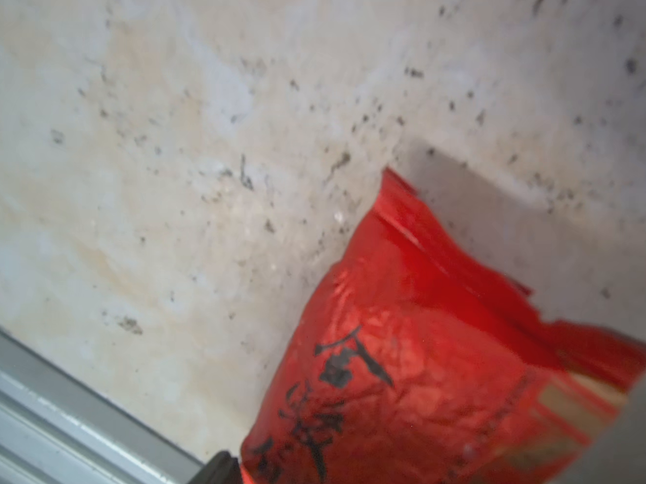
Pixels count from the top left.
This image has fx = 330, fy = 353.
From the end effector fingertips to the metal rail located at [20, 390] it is 126 millimeters.
